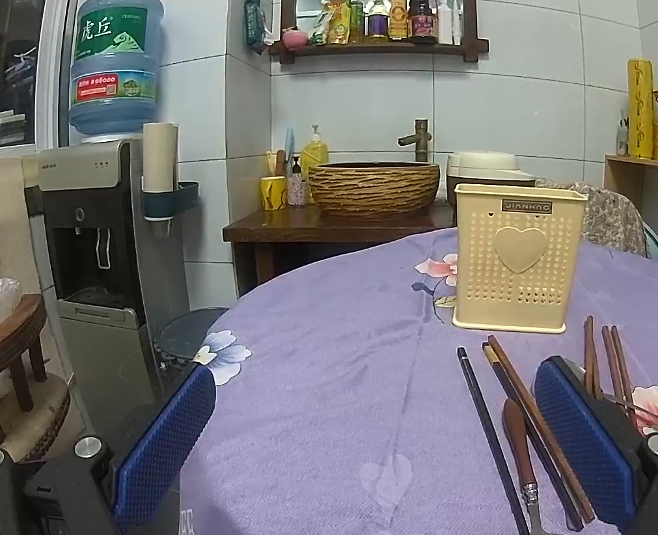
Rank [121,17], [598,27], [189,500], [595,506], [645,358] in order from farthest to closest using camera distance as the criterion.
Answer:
[598,27]
[121,17]
[645,358]
[189,500]
[595,506]

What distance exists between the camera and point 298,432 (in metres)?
0.280

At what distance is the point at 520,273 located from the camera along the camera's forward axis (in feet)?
1.267

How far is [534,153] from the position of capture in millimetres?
1274

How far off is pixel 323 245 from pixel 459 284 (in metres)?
0.796

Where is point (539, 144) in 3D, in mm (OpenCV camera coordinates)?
(759, -449, 1260)

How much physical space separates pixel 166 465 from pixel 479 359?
33.8cm

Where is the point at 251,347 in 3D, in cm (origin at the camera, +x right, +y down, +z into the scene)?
(-8.2, 8.4, 40.6)

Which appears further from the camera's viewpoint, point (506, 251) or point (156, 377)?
point (156, 377)

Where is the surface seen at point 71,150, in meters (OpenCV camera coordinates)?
(-0.653, -0.276, 0.815)

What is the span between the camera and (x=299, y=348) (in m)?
0.401

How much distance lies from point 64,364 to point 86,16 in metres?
0.973

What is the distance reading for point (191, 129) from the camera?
1.042 m

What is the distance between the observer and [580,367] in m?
0.320

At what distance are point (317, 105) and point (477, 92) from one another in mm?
576

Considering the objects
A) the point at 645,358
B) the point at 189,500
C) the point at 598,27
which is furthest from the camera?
the point at 598,27

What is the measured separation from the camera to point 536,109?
122.3 cm

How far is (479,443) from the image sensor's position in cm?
25.2

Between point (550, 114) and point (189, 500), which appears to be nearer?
point (189, 500)

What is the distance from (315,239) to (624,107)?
1298 mm

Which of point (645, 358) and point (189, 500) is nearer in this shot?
point (189, 500)

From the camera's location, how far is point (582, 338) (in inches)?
14.59

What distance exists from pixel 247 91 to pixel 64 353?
0.984 m
